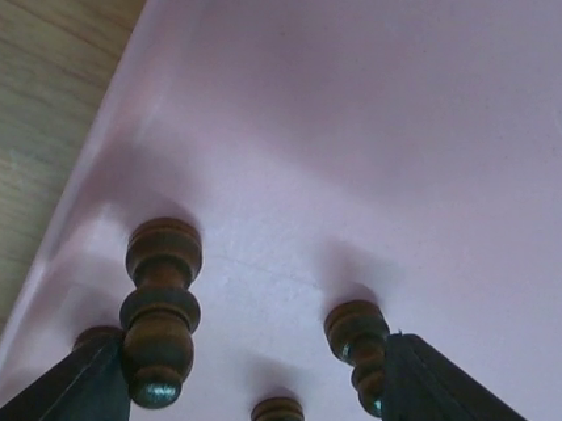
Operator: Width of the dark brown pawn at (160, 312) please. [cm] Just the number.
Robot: 1.4
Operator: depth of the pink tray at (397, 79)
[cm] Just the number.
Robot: 10.7
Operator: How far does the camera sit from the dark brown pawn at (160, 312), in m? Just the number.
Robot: 0.092
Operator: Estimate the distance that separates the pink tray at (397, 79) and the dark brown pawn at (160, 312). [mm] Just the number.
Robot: 66
